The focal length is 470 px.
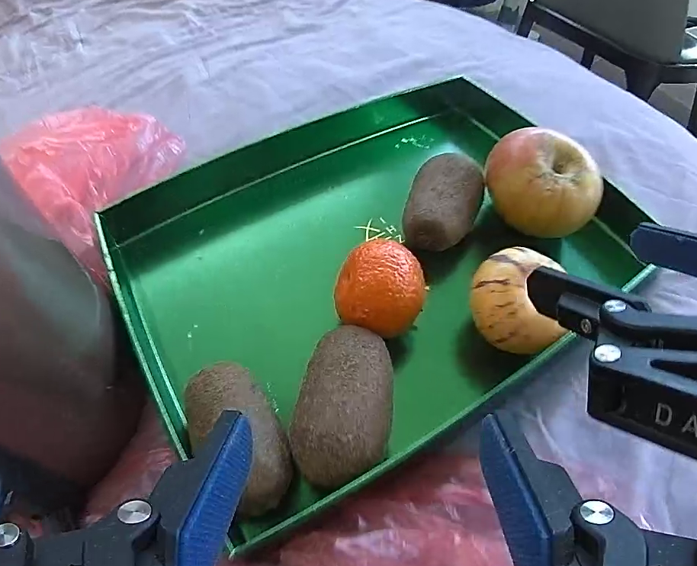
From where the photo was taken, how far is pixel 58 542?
0.066 metres

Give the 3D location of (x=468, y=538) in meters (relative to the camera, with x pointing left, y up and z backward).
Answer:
(-0.045, -0.097, -0.155)

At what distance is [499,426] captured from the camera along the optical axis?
10.5 cm

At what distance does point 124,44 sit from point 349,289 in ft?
1.757

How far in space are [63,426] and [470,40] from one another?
53.2cm

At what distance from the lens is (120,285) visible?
23.0 cm

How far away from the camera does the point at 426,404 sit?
0.213 metres

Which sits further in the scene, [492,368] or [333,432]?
[492,368]

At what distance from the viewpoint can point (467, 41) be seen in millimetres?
475

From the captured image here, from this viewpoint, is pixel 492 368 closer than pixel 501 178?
Yes

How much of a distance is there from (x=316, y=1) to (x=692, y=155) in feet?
1.774

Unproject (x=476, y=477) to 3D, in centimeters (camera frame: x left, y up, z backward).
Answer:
(-5.3, -8.1, -17.9)

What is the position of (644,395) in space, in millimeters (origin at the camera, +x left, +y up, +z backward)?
(-71, -27, -95)

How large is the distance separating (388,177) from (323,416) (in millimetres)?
188

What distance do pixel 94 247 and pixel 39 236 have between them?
99mm

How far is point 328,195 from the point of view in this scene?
30.6 cm

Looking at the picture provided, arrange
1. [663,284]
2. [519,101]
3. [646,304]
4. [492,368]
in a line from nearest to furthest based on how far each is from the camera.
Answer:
[646,304] < [492,368] < [663,284] < [519,101]

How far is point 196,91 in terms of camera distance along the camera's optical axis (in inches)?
15.76

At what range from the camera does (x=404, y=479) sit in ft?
0.595

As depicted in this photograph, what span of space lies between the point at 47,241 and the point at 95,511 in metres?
0.129

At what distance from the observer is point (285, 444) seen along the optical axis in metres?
0.184

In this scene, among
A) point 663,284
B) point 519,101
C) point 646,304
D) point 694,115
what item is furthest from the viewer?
point 694,115

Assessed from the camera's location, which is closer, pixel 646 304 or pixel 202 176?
pixel 646 304
